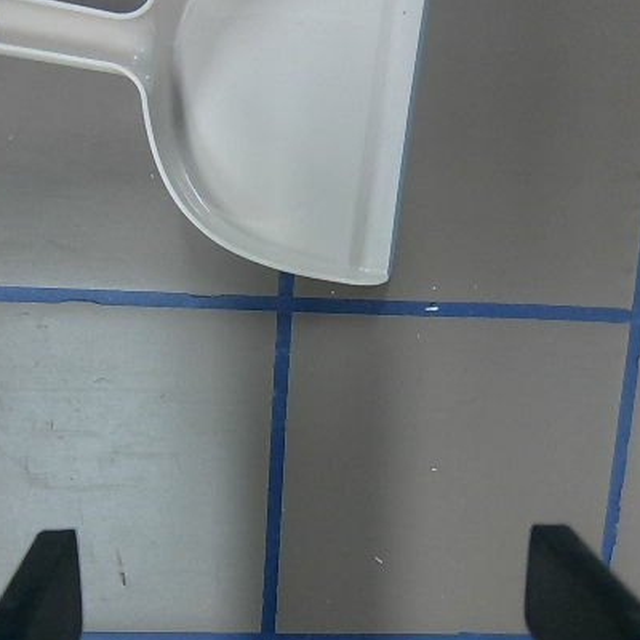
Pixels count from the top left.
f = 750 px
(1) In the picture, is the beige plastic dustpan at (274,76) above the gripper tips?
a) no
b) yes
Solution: b)
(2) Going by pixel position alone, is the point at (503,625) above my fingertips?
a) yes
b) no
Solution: b)
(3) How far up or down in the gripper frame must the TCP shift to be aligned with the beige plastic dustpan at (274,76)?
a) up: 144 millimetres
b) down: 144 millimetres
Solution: a)
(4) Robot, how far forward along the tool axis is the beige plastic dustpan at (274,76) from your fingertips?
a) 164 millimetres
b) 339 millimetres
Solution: b)
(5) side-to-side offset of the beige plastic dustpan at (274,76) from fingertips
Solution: left: 4 millimetres
